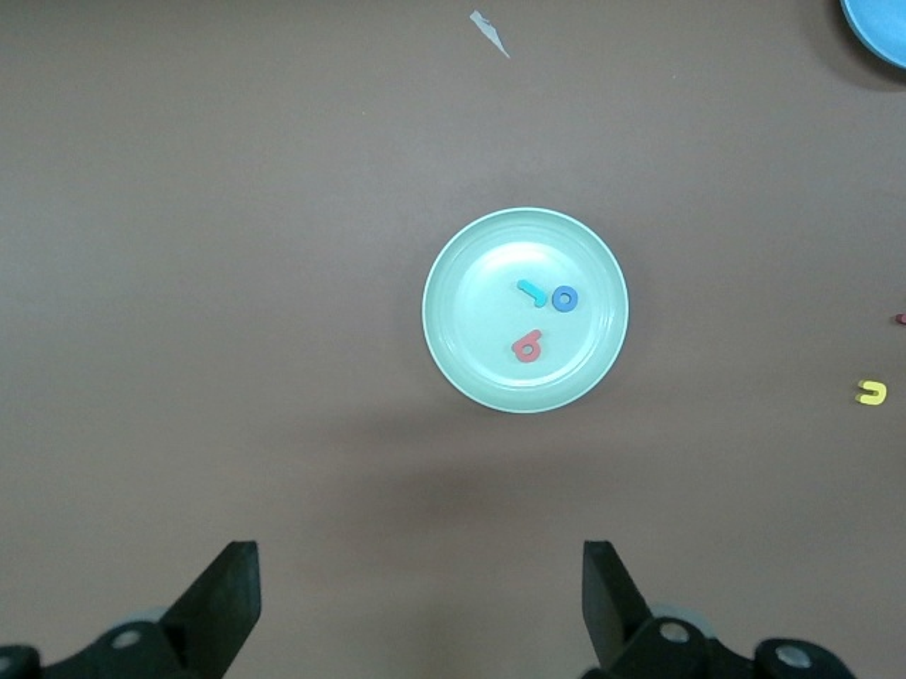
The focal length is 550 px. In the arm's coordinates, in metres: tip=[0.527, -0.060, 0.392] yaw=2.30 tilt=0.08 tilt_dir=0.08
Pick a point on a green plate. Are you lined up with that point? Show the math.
Green plate: pixel (476, 354)
Going straight down, the gripper lands at: (465, 351)
Gap right in the image ≈ 0.011 m
Gap up in the image ≈ -0.004 m
Image right, in the arm's axes = (cos(yaw), sin(yaw)) = (cos(2.30), sin(2.30)) = (-0.666, 0.746)
Image up, in the arm's axes = (-sin(yaw), cos(yaw)) = (-0.746, -0.666)
Move = gap right × image right + gap up × image up = 0.011 × (-0.666, 0.746) + (-0.004) × (-0.746, -0.666) = (-0.004, 0.011) m
Target = tip + move = (0.527, -0.060) + (-0.004, 0.011) = (0.523, -0.049) m
Length of the move = √((-0.004)² + 0.011²) = 0.012 m
Lined up (within 0.02 m)? 0.012 < 0.02, so yes
